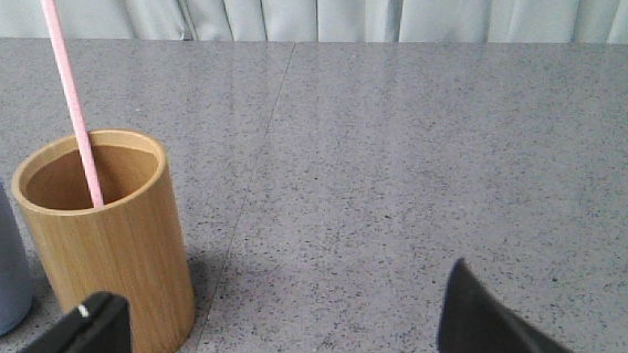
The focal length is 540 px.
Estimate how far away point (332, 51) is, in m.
0.719
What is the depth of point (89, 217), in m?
0.270
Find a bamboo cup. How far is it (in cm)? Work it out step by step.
Location: (121, 248)
Edge pixels: (44, 264), (181, 237)
Size in pixels = √((181 − 44)² + (264 − 237)²) = 140 px
Physical size ≈ 7.6 cm
Distance = focal length × physical size / size in pixels = 540 × 7.6 / 140 = 29.3 cm
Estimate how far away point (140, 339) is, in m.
0.329
